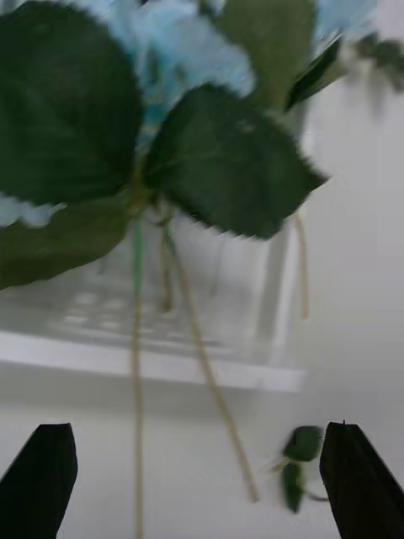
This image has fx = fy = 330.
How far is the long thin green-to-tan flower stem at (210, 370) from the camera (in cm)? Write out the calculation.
Physical size ≈ 28.8 cm
Edges: (165, 235), (254, 502)
Apparent size = √((254 − 165)² + (502 − 235)²) = 281 px
Depth = focal length × physical size / apparent size = 330 × 28.8 / 281 = 33.8 cm
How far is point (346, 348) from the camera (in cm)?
37.6
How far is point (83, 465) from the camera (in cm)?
29.0
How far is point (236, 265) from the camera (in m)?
0.329
